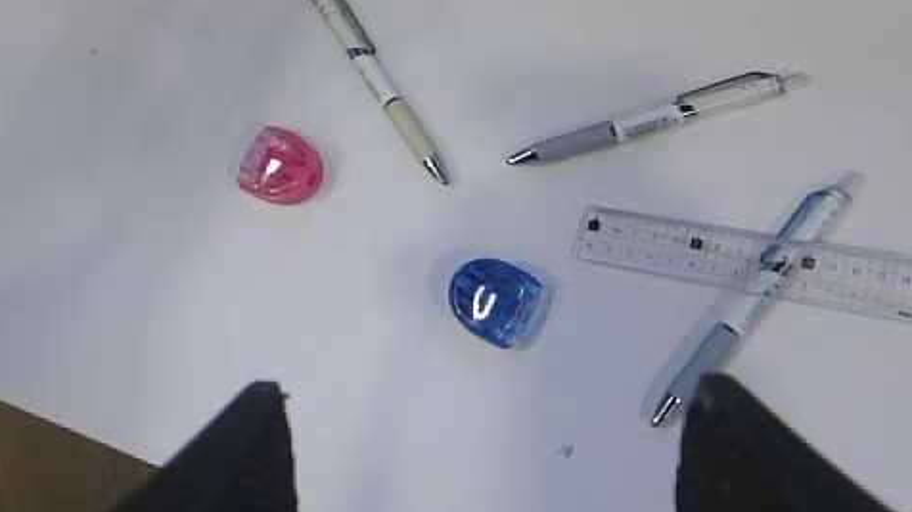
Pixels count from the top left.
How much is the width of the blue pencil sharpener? 1.8 inches.
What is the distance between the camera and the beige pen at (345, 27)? 20.0 inches.
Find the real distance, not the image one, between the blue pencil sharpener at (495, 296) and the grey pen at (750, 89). 6.3 inches.
